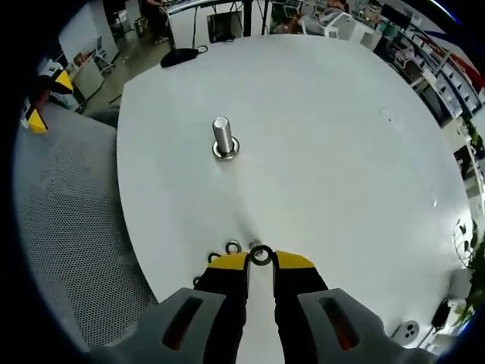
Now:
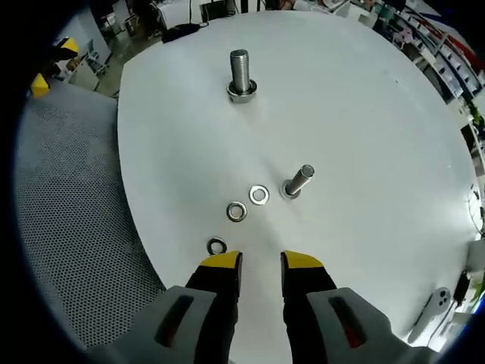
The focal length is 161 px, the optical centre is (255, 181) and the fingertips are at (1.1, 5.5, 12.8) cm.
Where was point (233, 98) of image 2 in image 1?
[218, 157]
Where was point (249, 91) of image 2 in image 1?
[233, 152]
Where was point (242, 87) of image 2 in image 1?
[225, 149]
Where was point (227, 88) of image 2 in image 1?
[213, 147]
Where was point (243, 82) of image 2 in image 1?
[227, 145]
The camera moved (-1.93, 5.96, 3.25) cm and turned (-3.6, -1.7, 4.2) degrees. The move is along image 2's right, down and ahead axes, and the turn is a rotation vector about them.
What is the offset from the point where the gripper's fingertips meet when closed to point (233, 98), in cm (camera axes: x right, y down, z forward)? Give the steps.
Same point in image 1: (218, 157)
Lens distortion: too large to triangulate
Estimated depth ≈ 17.7 cm
Right of the camera ≈ -2.6 cm
Down from the camera ≈ -10.2 cm
Offset = (right, down, depth) - fingertips = (-2.6, -10.2, 17.7) - (1.1, 5.5, 12.8) = (-3.7, -15.7, 4.9) cm
Would closing now pinch that exact spot? no
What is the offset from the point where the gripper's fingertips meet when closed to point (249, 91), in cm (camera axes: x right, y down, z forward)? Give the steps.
Same point in image 1: (233, 152)
Lens distortion: too large to triangulate
Estimated depth ≈ 17.1 cm
Right of the camera ≈ -0.7 cm
Down from the camera ≈ -10.8 cm
Offset = (right, down, depth) - fingertips = (-0.7, -10.8, 17.1) - (1.1, 5.5, 12.8) = (-1.8, -16.3, 4.3) cm
Would closing now pinch that exact spot? no
